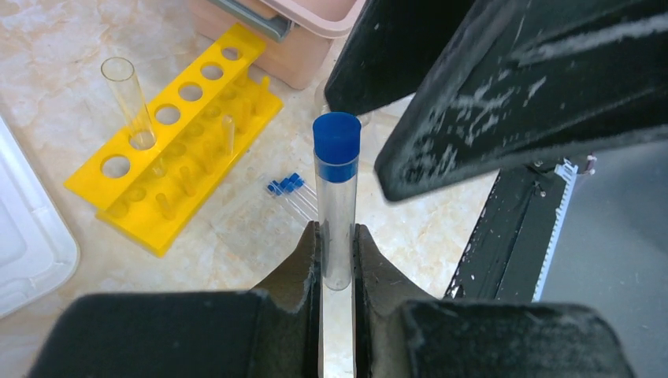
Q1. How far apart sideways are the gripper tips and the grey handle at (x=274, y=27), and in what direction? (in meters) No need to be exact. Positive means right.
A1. -0.07

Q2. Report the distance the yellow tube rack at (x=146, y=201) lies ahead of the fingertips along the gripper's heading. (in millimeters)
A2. 134

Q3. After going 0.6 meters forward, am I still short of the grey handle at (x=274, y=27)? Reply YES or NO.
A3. NO

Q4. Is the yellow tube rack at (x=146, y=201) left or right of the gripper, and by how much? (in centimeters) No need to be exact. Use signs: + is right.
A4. -20

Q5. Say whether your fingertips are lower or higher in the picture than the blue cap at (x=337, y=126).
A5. lower

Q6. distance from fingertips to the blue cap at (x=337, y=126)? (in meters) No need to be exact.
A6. 0.07

